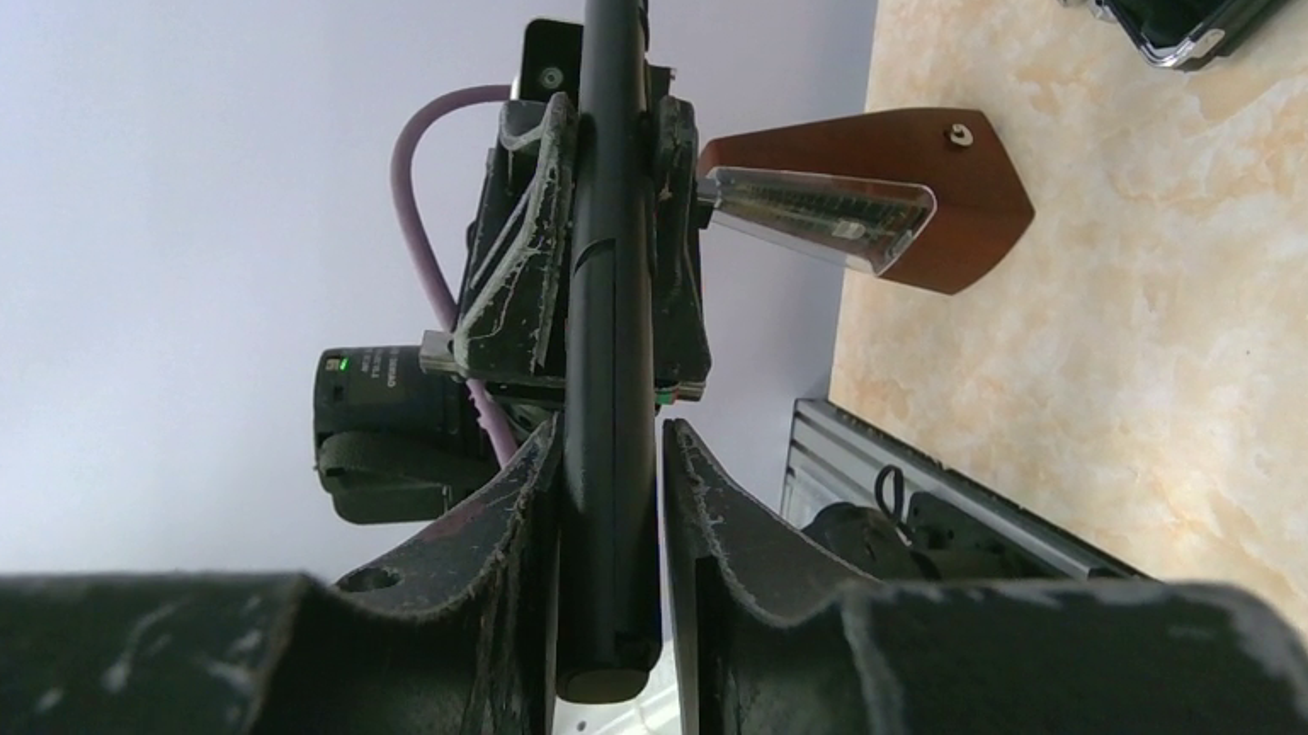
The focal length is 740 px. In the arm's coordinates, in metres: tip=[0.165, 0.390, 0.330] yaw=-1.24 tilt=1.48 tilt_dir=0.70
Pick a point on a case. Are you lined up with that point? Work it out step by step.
Case: at (1186, 24)
Where the gripper would land, going straight down: right of the image
Gap right in the image: about -0.055 m
Gap up in the image: about 0.211 m
Image right, in the arm's axes = (cos(yaw), sin(yaw)) = (cos(-1.24), sin(-1.24)) = (0.325, -0.946)
Image up, in the arm's axes = (-sin(yaw), cos(yaw)) = (0.946, 0.325)
Move = gap right * image right + gap up * image up = -0.055 * (0.325, -0.946) + 0.211 * (0.946, 0.325) = (0.182, 0.121) m
New position = tip + move = (0.165, 0.390) + (0.182, 0.121) = (0.347, 0.511) m
Distance to move = sqrt(0.182^2 + 0.121^2) = 0.219 m
Lined up (within 0.02 m)? 0.219 >= 0.02, so no
